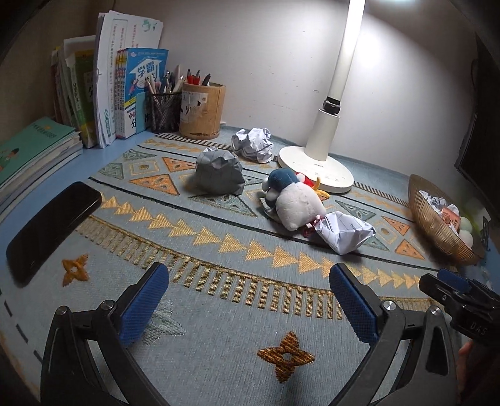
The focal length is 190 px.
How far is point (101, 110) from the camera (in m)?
0.26
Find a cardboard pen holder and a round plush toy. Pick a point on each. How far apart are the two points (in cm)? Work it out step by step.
Cardboard pen holder: pixel (202, 105), depth ≈ 33.4 cm
Round plush toy: pixel (297, 203), depth ≈ 20.1 cm
Offset in the image plane ≈ 24.6 cm
Depth offset = 33.4 − 20.1 = 13.3 cm
Total distance = √(offset in the image plane² + depth offset²) = √(24.6² + 13.3²) = 28.0 cm
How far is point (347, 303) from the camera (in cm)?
8.1
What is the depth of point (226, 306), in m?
0.14
